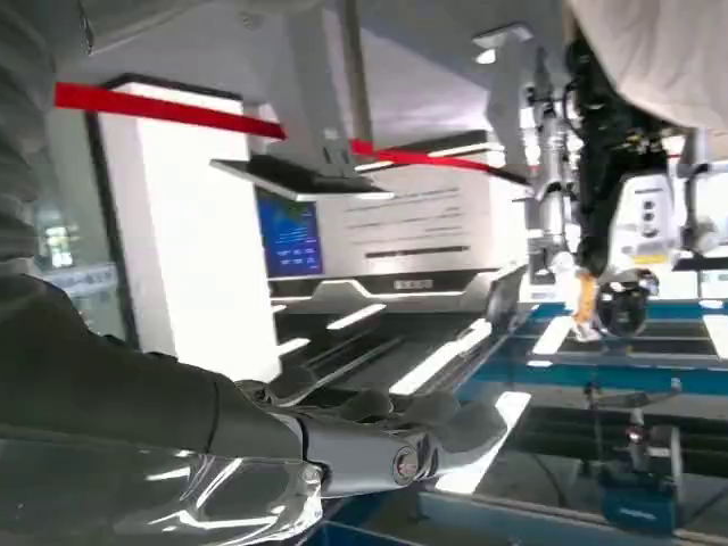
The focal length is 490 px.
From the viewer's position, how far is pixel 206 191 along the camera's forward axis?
3.56m

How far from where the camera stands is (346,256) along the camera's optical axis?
8164mm

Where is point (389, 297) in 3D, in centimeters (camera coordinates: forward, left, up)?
(781.8, -40.6, -39.0)

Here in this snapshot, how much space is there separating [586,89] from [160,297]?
2.76m

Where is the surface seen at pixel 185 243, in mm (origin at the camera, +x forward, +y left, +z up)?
(3387, 1219, 198)

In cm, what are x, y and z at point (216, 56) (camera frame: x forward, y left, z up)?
(296.6, 88.4, 130.2)

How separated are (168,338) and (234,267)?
719 mm

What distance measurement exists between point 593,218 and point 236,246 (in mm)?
2658

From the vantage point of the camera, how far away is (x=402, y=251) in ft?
25.07

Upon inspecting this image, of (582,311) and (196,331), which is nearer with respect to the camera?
(582,311)

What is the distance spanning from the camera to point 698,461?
2854 millimetres

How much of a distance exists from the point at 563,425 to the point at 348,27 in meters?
2.91

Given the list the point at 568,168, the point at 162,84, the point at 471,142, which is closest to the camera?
the point at 568,168

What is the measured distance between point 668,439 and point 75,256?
3.57 metres

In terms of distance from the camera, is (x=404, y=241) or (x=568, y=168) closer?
(x=568, y=168)

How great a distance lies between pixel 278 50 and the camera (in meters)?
1.31

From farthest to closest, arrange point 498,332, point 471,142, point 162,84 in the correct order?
1. point 471,142
2. point 498,332
3. point 162,84

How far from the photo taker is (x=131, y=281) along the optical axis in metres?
3.40

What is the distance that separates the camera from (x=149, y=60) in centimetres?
287.2

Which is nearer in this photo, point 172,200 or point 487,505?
point 487,505

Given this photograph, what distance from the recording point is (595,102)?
1818 mm

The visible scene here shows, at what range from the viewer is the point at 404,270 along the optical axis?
7683 millimetres

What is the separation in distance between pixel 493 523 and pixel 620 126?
1828mm
